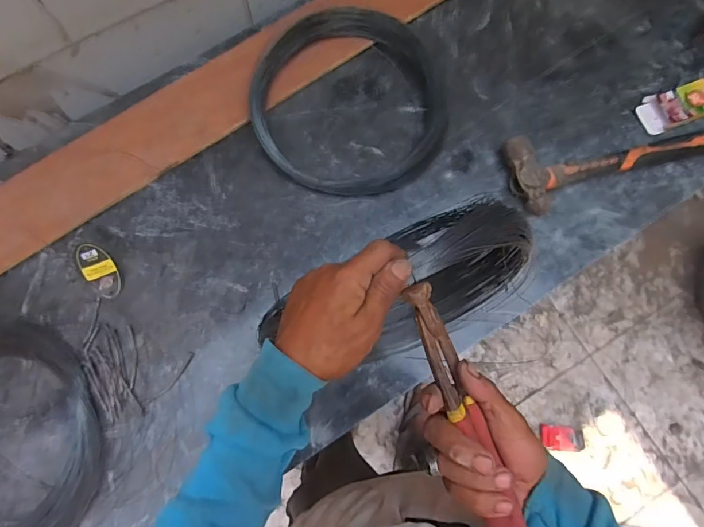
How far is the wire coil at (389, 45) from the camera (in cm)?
66.9
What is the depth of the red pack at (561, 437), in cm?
127.4
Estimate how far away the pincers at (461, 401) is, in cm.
33.2
